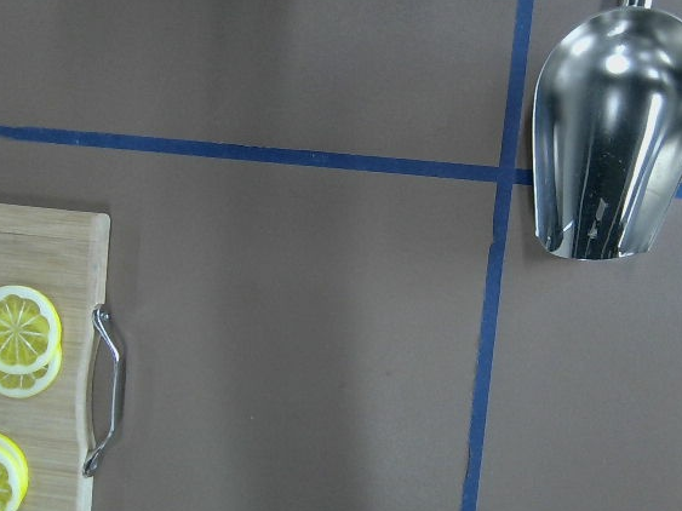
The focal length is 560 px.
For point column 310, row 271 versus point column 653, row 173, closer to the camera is point column 653, row 173.
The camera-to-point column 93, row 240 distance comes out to 0.376 meters.
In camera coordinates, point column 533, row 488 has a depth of 0.375 meters.
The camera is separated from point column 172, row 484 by 0.400 meters.
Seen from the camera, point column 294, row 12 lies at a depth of 0.366 meters.
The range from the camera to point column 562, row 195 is 0.342 meters.
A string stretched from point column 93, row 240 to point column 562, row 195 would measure 0.304 meters.
